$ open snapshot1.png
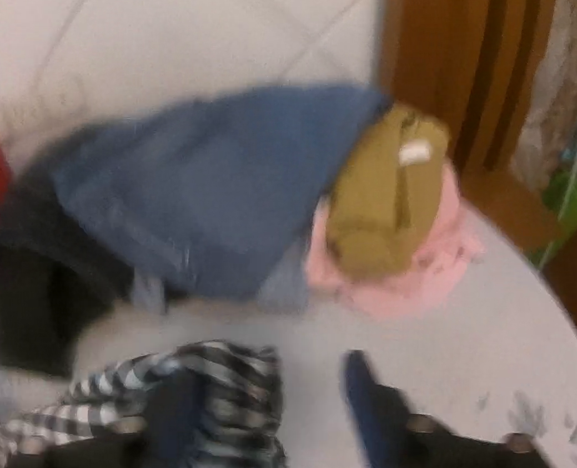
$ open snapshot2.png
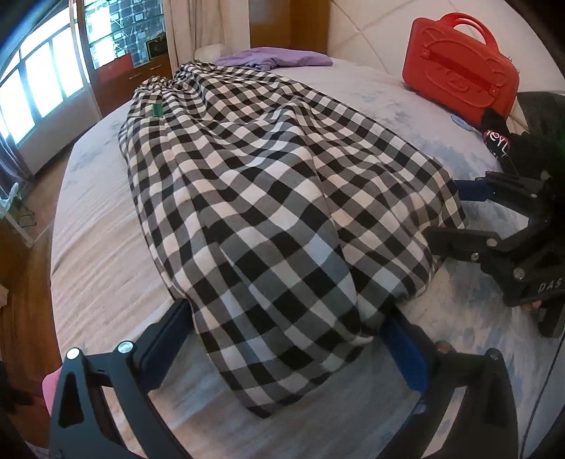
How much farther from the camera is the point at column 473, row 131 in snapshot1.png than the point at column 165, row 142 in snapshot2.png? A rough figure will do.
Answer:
64 cm
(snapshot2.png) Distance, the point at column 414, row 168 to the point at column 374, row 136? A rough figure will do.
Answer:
~5 cm
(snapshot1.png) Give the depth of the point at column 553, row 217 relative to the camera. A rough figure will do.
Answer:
~80 cm
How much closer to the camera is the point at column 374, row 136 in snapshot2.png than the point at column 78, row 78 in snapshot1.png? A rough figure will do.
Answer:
35 cm
